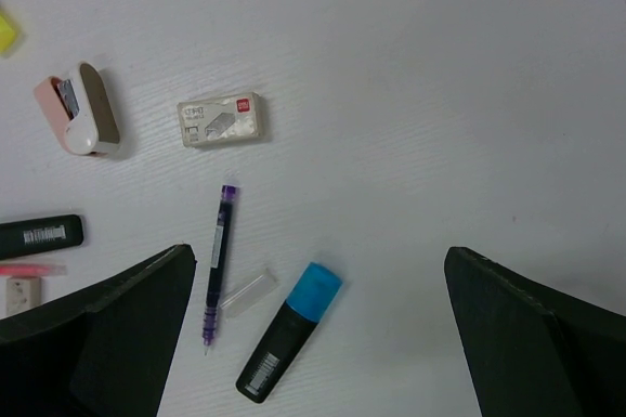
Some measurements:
**Suppose the stapler stays put and the blue highlighter at column 289, row 333 gets nudged away from it. Seen from the camera, does the blue highlighter at column 289, row 333 slide right or left?
[1] left [2] right**
2

**Poking the stapler so it drifts away from the blue highlighter at column 289, row 333: right or left side, as the camera sees it?
[1] left [2] right**
2

**In a top-to-bottom list of what's in the photo, would the stapler be placed ahead of the green highlighter at column 28, row 236?
[1] yes [2] no**
1

